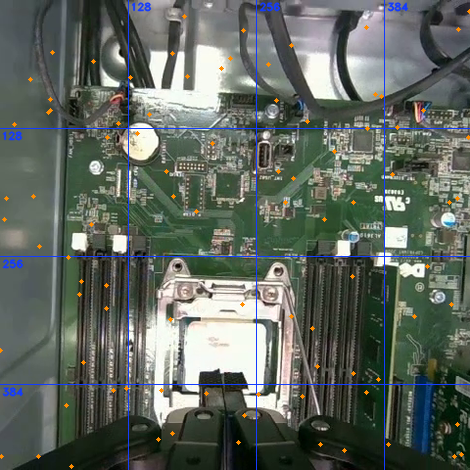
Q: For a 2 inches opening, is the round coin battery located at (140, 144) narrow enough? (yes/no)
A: Yes
